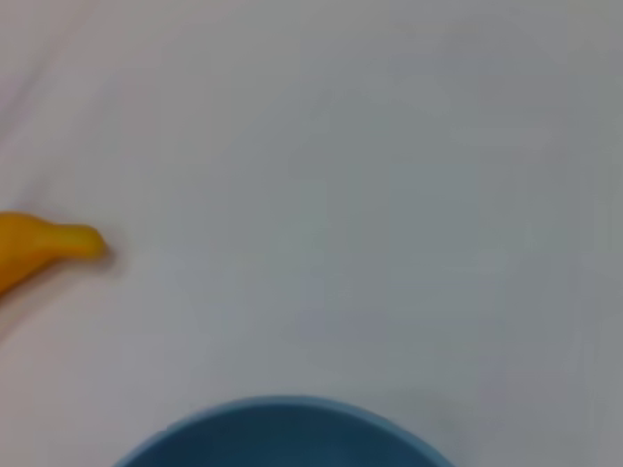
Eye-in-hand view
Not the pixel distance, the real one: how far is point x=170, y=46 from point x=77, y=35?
5.8 centimetres.
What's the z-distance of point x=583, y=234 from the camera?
32.0 centimetres.
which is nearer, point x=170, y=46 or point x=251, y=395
Point x=251, y=395.
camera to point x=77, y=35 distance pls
44.1 centimetres.
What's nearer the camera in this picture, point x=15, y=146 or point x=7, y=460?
Point x=7, y=460.
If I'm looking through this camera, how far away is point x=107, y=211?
39.1 centimetres.
